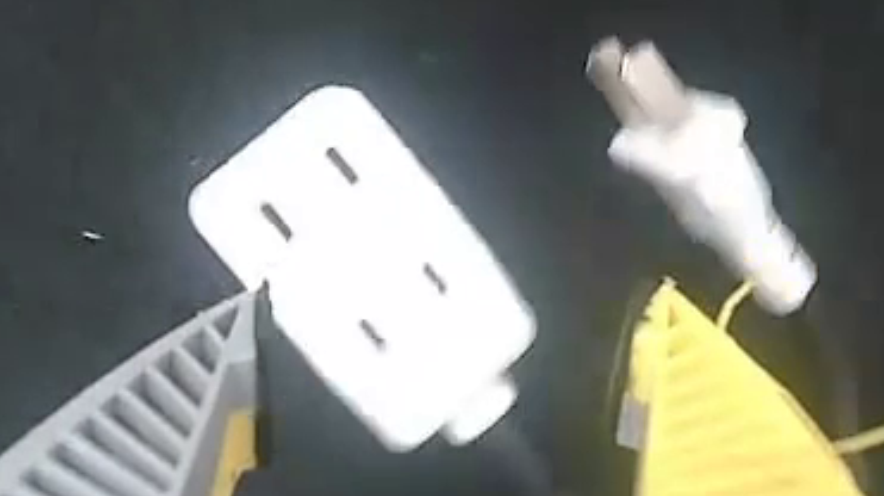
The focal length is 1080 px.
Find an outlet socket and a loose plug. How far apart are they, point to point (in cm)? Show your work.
Outlet socket: at (358, 265), depth ~ 17.9 cm
Loose plug: at (704, 170), depth ~ 18.1 cm
Offset across the image ~ 6.0 cm
Depth offset = 18.1 - 17.9 = 0.2 cm
Straight-line distance = sqrt(offset across the image**2 + depth offset**2) = sqrt(6.0**2 + 0.2**2) = 6.0 cm
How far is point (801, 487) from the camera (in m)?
0.091
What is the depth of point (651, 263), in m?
0.189
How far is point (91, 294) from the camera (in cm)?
17.3
